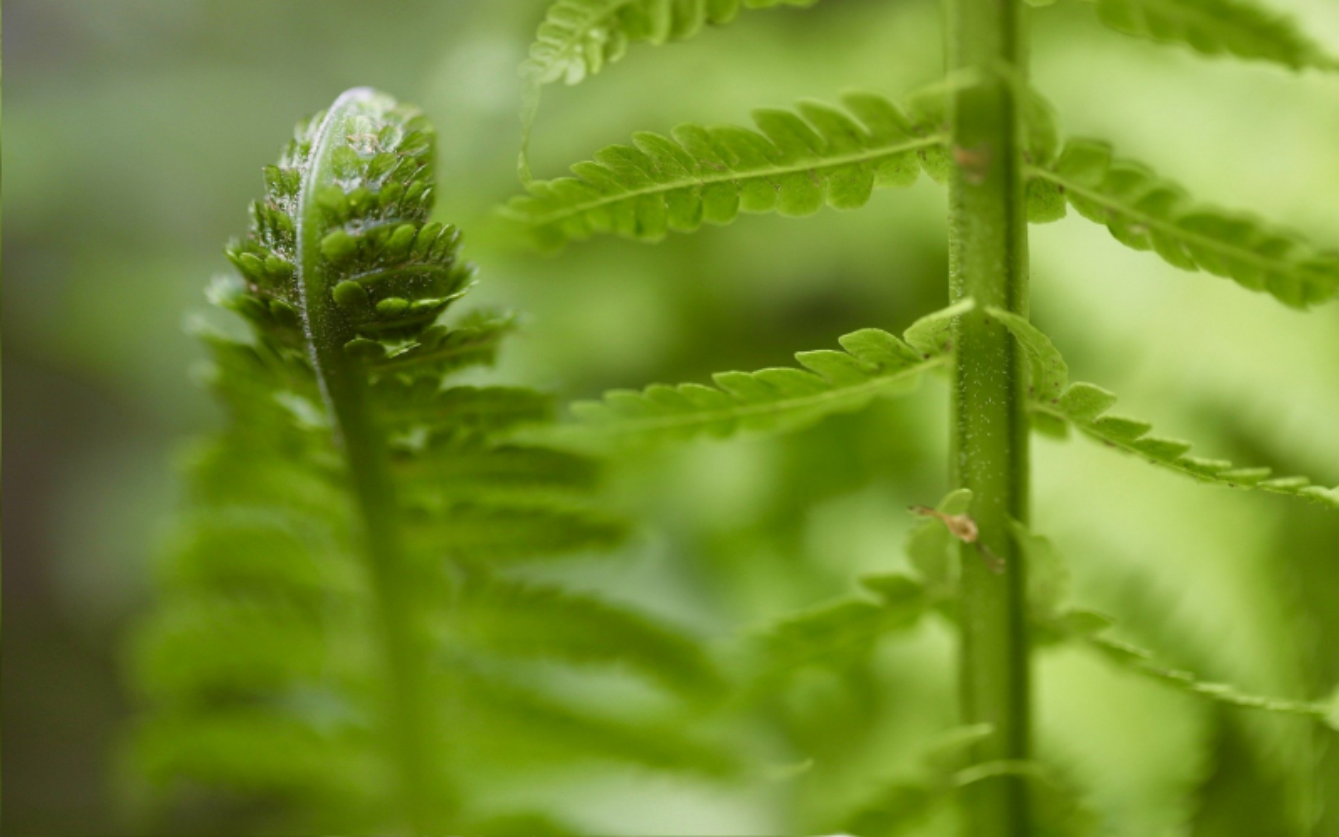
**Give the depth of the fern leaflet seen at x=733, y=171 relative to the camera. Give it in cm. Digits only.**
10.9

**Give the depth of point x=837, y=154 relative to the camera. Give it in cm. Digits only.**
10.6

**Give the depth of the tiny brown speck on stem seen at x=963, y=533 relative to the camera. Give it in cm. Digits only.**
10.7

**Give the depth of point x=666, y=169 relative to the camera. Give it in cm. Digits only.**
10.8

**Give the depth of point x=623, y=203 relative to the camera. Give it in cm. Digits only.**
11.1

